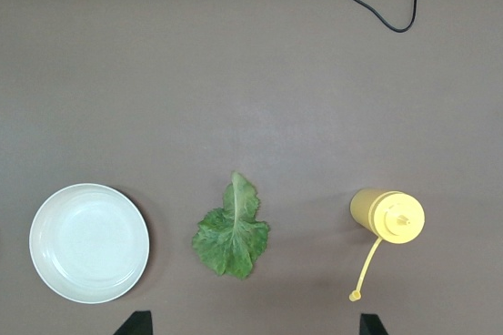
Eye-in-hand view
Q1. Which one is farther, camera-wise: the yellow squeeze bottle at <392, 215> or the green lettuce leaf at <230, 238>? Answer in a sentence.
A1. Given the yellow squeeze bottle at <392, 215> and the green lettuce leaf at <230, 238>, the farther one from the lens is the green lettuce leaf.

Q2. Could you tell me the width of the green lettuce leaf at <230, 238>? Measure in inches. Answer in a sentence.
A2. The breadth of the green lettuce leaf at <230, 238> is about 4.3 inches.

